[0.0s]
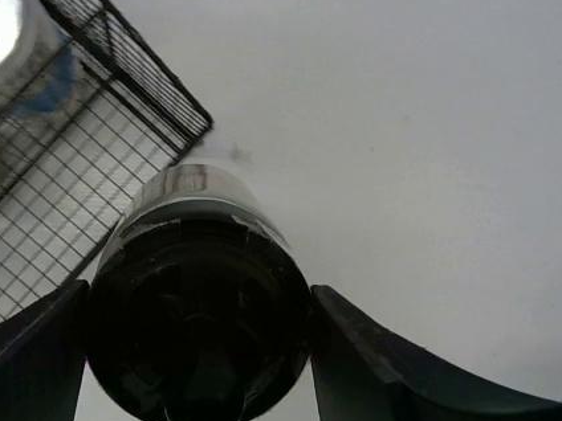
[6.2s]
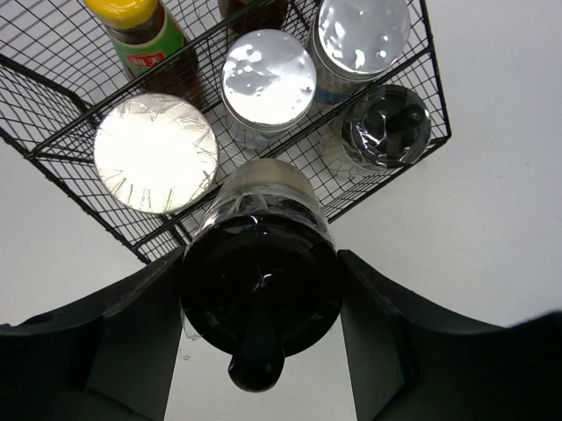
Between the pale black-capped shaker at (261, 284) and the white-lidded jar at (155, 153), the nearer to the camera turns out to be the pale black-capped shaker.
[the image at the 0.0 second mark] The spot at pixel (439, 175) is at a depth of forty-four centimetres.
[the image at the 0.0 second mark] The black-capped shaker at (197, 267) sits twelve centimetres from the camera.
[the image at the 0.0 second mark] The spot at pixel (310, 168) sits forty-one centimetres from the camera.
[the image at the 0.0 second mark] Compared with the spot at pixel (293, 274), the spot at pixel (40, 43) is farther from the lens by nine centimetres.
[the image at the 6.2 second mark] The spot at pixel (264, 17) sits twenty-three centimetres from the camera.
